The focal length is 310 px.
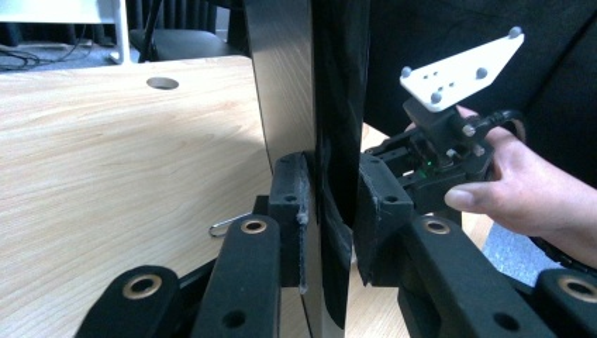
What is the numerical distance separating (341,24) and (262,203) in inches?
2.05

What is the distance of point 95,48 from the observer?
6.097 ft

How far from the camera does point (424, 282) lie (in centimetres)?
6.2

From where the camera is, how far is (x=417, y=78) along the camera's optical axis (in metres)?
0.20

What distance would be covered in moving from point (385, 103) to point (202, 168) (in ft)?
3.67

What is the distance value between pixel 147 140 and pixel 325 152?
352mm

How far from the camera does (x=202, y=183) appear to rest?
0.34 meters

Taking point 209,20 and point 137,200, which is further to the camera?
point 209,20

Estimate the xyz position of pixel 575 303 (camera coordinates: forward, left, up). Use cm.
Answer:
(5.3, -4.8, -2.3)

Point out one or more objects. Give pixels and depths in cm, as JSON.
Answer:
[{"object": "paper clip", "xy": [213, 230], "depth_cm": 28.9}]

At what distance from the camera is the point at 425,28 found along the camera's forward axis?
114.6cm

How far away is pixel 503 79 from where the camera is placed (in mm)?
1027

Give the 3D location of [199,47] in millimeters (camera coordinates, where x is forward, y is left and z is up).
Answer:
(1139, 372, 459)

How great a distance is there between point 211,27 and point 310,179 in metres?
2.53

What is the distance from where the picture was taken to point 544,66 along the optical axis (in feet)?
3.13

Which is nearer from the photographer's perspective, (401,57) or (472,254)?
(472,254)

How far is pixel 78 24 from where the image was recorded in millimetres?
1759

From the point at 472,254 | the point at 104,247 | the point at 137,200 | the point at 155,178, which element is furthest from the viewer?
the point at 155,178
